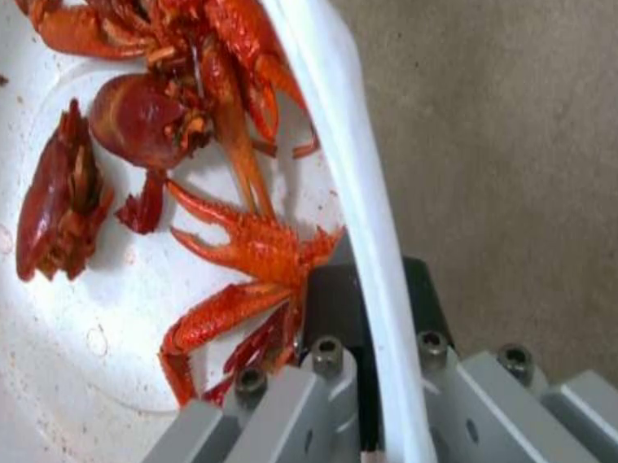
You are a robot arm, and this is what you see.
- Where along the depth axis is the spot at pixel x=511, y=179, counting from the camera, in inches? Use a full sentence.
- From where the picture was taken, the spot at pixel x=511, y=179 is about 26.1in away.
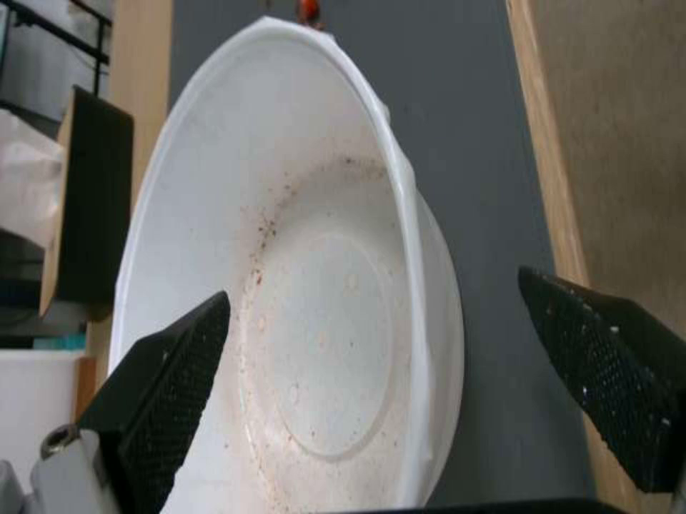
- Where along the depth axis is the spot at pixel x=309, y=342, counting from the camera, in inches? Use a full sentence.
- From where the picture was taken, the spot at pixel x=309, y=342 is about 9.5in away.
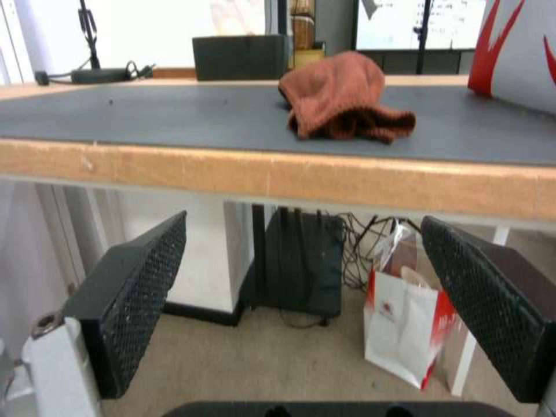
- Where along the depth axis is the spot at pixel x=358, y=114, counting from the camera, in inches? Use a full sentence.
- From where the picture was taken, the spot at pixel x=358, y=114 is about 8.8in away.
